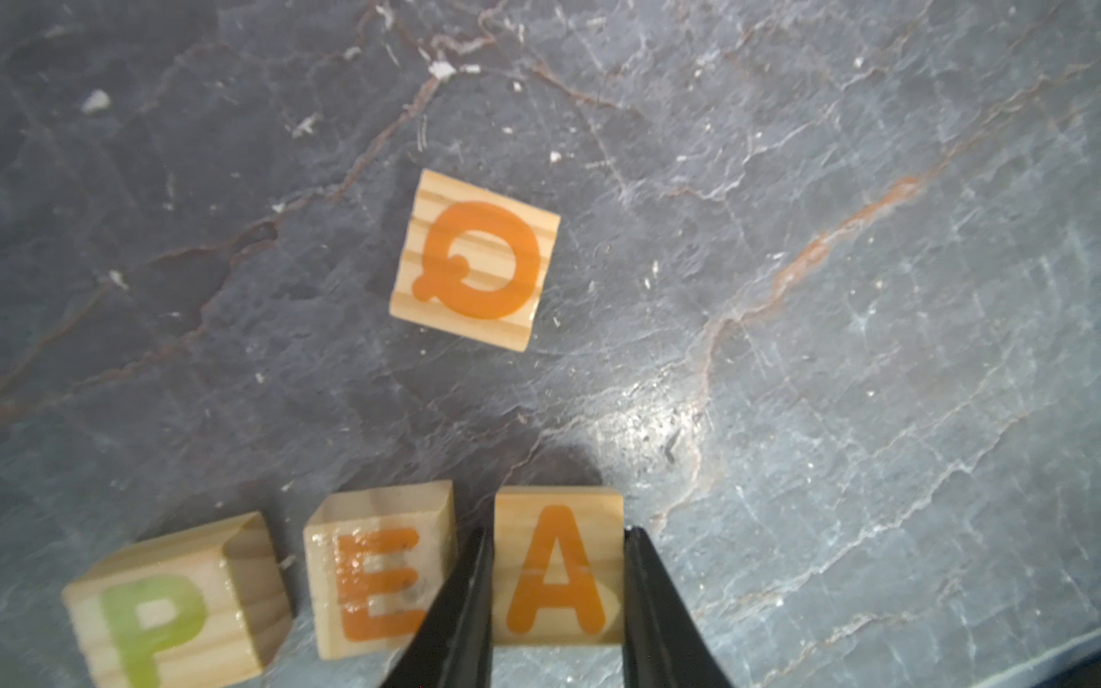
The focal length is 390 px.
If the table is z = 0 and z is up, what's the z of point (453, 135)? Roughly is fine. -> 0.00 m
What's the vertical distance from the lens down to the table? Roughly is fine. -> 0.10 m
